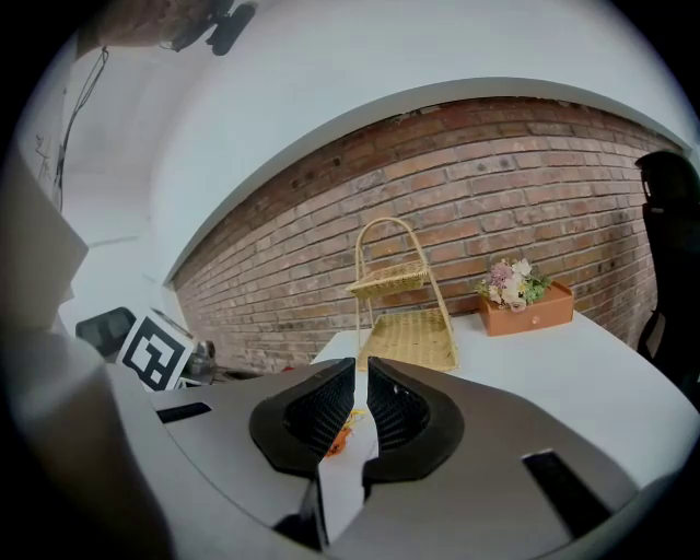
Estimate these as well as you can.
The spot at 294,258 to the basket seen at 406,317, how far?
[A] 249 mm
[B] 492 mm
[B]
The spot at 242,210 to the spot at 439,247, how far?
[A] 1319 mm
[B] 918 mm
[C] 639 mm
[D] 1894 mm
[B]
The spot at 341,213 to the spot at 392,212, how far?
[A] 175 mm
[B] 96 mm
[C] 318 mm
[A]
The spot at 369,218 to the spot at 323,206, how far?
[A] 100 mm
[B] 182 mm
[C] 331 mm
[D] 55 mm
[B]
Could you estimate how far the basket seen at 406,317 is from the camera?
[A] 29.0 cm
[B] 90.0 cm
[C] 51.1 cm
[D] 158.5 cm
[C]
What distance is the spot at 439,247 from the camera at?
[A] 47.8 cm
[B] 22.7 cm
[A]
